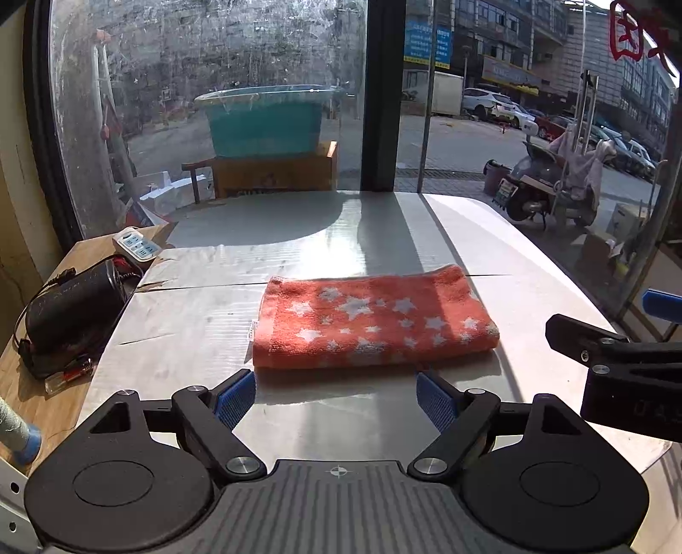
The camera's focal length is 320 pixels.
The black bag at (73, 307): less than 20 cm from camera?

no

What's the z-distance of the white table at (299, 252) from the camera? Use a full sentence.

The white table at (299, 252) lies at roughly 45.1 cm from the camera.

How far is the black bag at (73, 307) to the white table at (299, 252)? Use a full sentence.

A string stretched from the black bag at (73, 307) to the white table at (299, 252) would measure 33.7 cm.

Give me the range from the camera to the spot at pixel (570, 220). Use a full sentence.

The depth of the spot at pixel (570, 220) is 231.9 cm.

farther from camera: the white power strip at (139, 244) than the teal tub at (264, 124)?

no

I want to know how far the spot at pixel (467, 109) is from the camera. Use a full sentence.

In camera coordinates, the spot at pixel (467, 109) has a depth of 499.4 cm.

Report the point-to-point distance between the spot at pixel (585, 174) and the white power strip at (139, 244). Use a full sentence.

The distance from the spot at pixel (585, 174) to the white power strip at (139, 244) is 311.7 cm.

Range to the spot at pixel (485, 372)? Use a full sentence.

From the viewpoint of this photo, the spot at pixel (485, 372) is 28.6 cm away.

